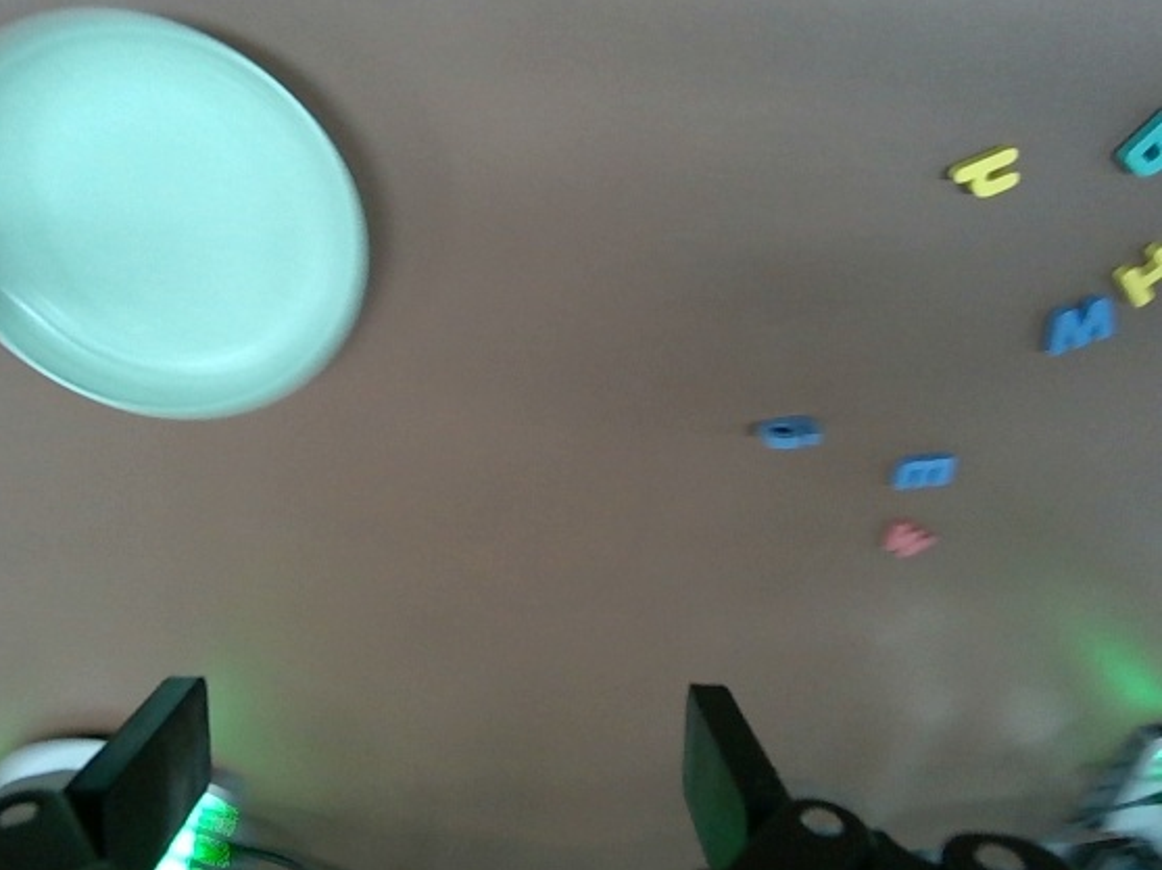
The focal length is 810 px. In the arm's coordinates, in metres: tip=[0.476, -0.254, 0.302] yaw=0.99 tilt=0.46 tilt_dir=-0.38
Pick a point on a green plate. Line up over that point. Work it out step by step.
Green plate: pixel (142, 211)
Where the gripper would land: (419, 236)
Error right in the image ≈ -0.137 m
Error up in the image ≈ 0.023 m
Image right, in the arm's axes = (cos(yaw), sin(yaw)) = (cos(0.99), sin(0.99)) = (0.549, 0.836)
Image up, in the arm's axes = (-sin(yaw), cos(yaw)) = (-0.836, 0.549)
Move = error right × image right + error up × image up = -0.137 × (0.549, 0.836) + 0.023 × (-0.836, 0.549) = (-0.094, -0.102) m
Goal = tip + move = (0.476, -0.254) + (-0.094, -0.102) = (0.382, -0.356) m
Distance to move = √((-0.094)² + (-0.102)²) = 0.139 m
Lined up before moving (within 0.02 m)? 0.139 ≥ 0.02, so no
